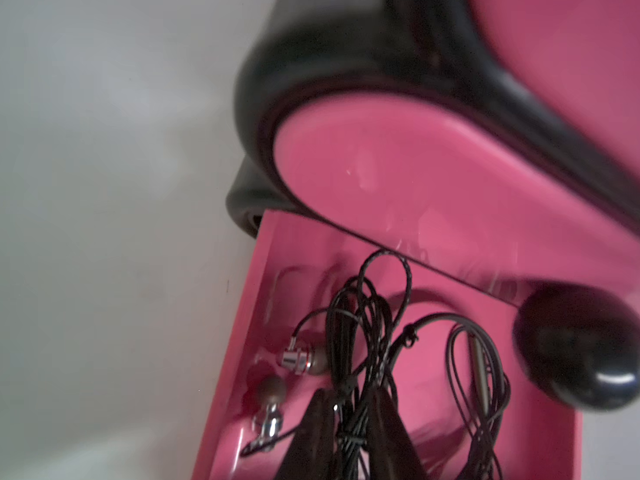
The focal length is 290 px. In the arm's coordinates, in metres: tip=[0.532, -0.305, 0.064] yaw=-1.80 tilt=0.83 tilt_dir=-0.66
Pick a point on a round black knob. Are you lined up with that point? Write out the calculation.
Round black knob: at (582, 340)
Where the gripper would land if lowered straight down: (320, 381)
Gap right in the picture: about 0.038 m
Gap up in the picture: about 0.019 m
Picture right, in the arm's axes = (cos(yaw), sin(yaw)) = (cos(-1.80), sin(-1.80)) = (-0.227, -0.974)
Picture up, in the arm's axes = (-sin(yaw), cos(yaw)) = (0.974, -0.227)
Move = gap right * picture right + gap up * picture up = 0.038 * (-0.227, -0.974) + 0.019 * (0.974, -0.227) = (0.010, -0.041) m
Goal = tip + move = (0.532, -0.305) + (0.010, -0.041) = (0.542, -0.346) m
Distance to move = sqrt(0.010^2 + (-0.041)^2) = 0.042 m
Lined up (within 0.02 m)? 0.042 >= 0.02, so no
